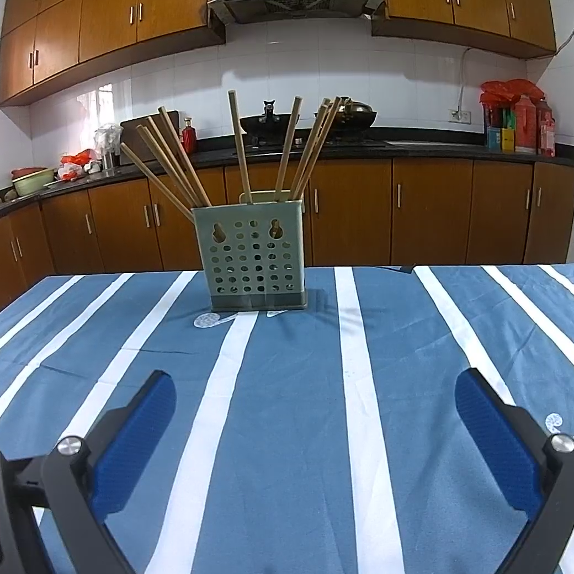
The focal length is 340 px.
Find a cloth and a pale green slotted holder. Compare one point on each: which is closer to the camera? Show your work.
Cloth: pixel (316, 489), depth: about 20.5 cm
Pale green slotted holder: pixel (249, 245), depth: about 40.1 cm
Comparison: 20.5 < 40.1
Closer to the camera: cloth
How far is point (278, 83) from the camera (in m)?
1.763
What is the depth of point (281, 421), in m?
0.265
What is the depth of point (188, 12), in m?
1.240
